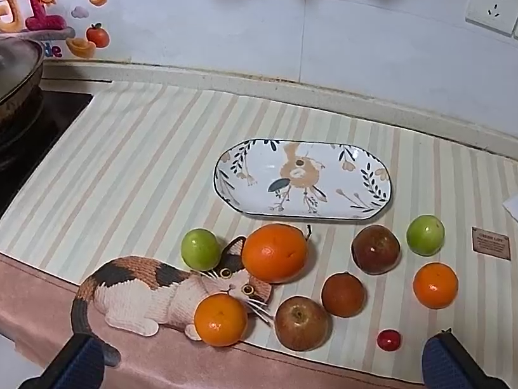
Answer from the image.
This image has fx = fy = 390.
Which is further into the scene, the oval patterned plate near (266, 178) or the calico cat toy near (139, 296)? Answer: oval patterned plate
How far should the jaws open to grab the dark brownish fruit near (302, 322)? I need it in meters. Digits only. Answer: 0.064
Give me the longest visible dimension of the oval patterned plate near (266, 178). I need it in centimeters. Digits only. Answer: 27.9
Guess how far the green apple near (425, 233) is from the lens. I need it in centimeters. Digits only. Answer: 50.9
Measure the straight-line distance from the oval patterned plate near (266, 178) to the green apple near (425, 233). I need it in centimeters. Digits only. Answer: 25.9
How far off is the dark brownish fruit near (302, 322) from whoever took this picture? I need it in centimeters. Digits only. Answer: 42.7
